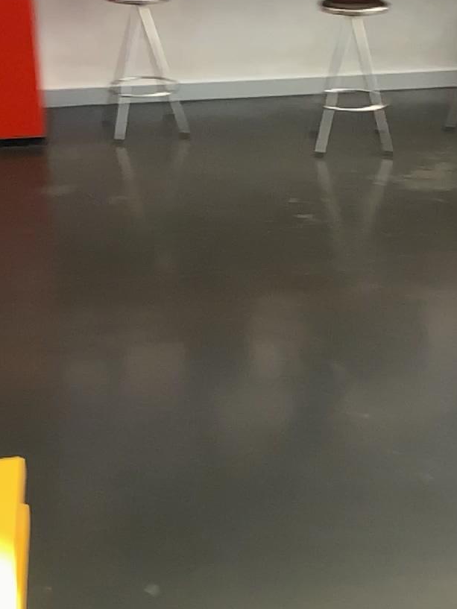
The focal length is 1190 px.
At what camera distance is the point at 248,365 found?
3.22 meters

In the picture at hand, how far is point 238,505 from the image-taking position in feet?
8.74

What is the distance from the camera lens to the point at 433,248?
3854 mm

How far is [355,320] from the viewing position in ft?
11.2

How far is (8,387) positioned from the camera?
3149 millimetres

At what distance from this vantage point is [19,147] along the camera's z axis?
4.86 m

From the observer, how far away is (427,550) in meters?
2.49

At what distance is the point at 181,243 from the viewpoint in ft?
13.0

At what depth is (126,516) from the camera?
2634 millimetres
